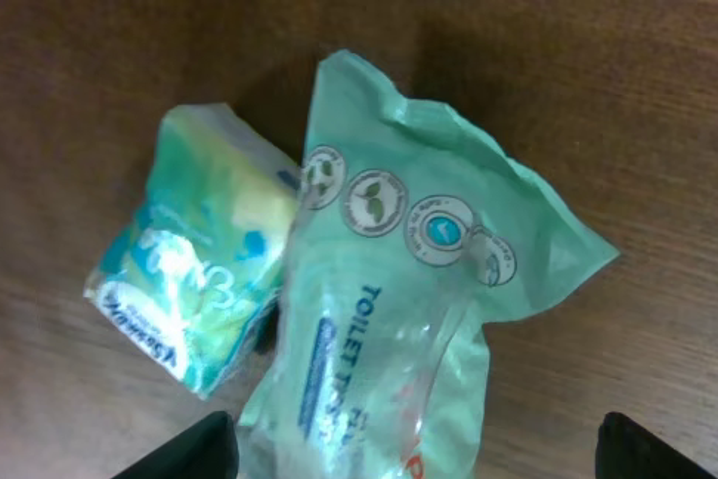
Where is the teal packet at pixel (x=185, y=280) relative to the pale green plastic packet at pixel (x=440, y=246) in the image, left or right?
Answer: left
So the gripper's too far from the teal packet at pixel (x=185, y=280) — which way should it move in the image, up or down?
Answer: up
